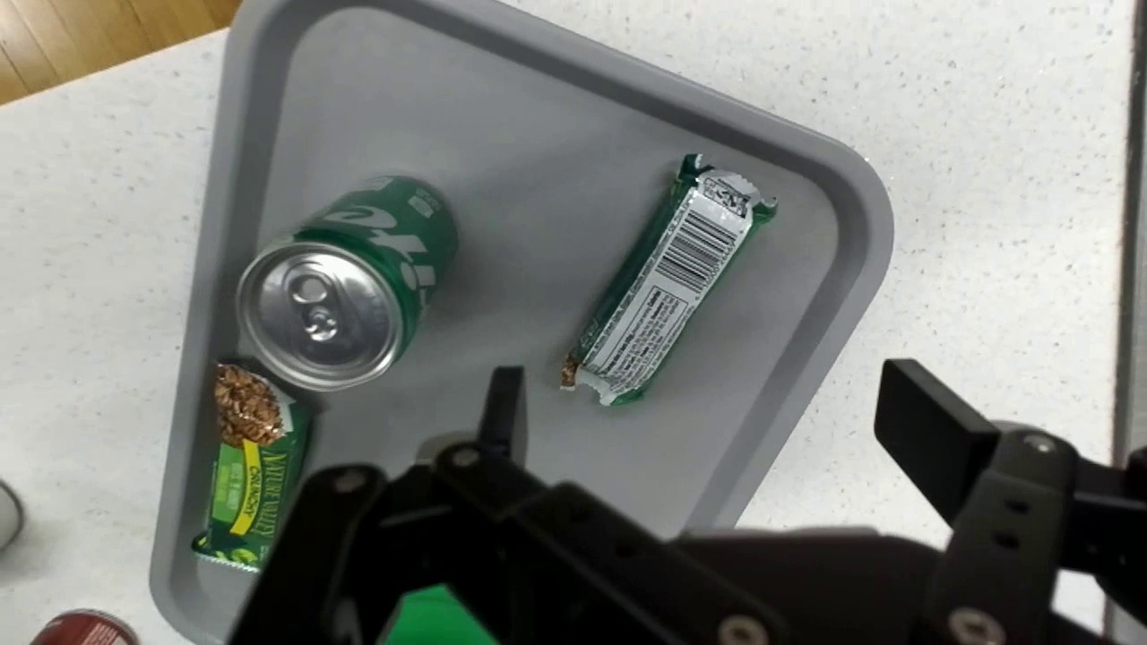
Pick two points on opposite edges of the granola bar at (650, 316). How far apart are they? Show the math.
Real size ≈ 13.2 cm
Opposite edges: (600, 403), (735, 174)
Size in pixels = √((735 − 600)² + (403 − 174)²) = 266 px
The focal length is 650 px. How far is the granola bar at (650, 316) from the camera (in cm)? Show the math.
Depth = focal length × real size ÷ size in pixels = 650 × 13.2 ÷ 266 = 32.3 cm
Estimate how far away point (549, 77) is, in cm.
28.6
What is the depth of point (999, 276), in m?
0.331
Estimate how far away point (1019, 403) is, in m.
0.362
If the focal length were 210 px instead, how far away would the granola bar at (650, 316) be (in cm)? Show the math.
Depth = focal length × real size ÷ size in pixels = 210 × 13.2 ÷ 266 = 10.4 cm
